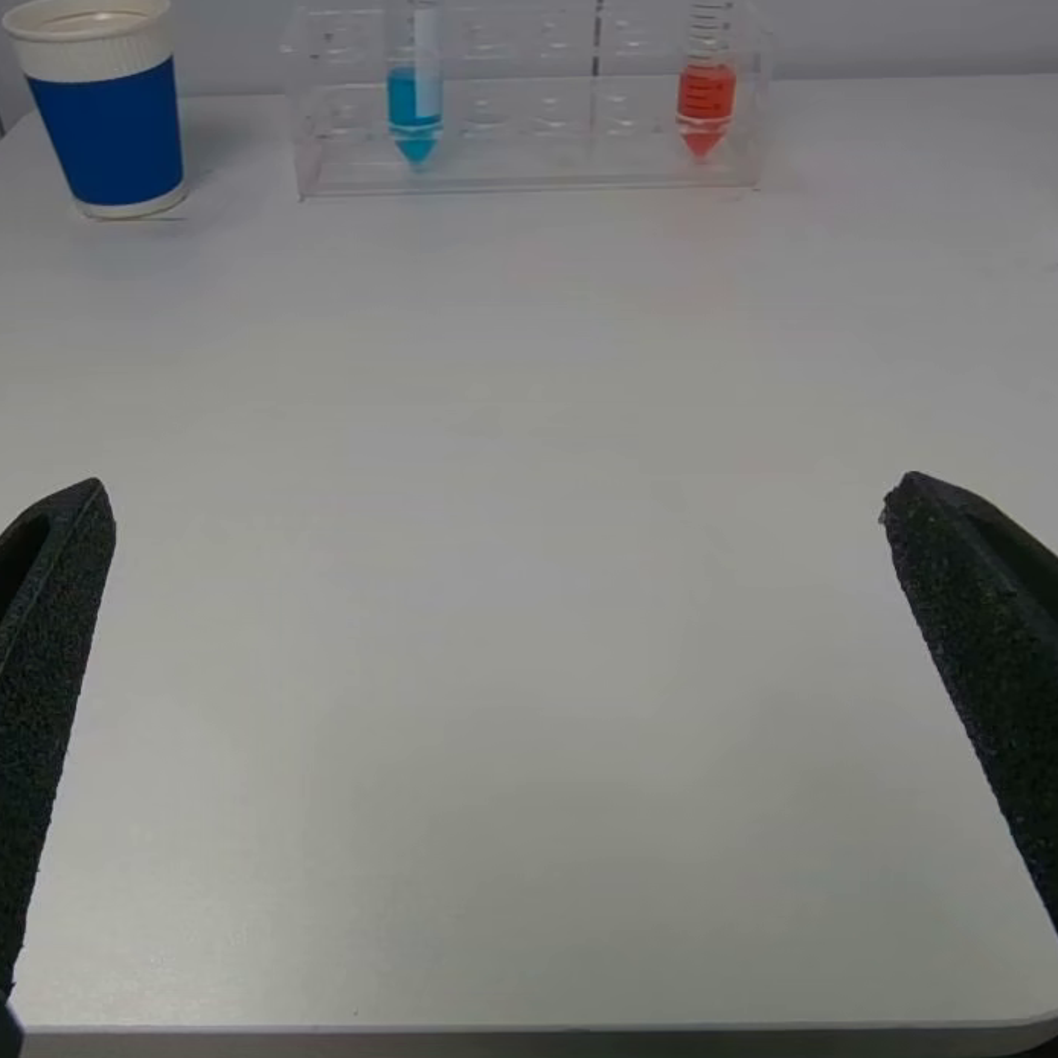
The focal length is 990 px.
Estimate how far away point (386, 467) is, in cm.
34.4
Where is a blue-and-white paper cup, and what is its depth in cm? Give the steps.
Position in the image: (87, 75)
Edges: (38, 110), (176, 99)
Apparent size = √((176 - 38)² + (110 - 99)²) = 138 px
Actual size ≈ 6.4 cm
Depth = focal length × actual size / apparent size = 990 × 6.4 / 138 = 45.9 cm
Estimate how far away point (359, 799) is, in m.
0.244
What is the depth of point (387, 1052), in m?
0.205
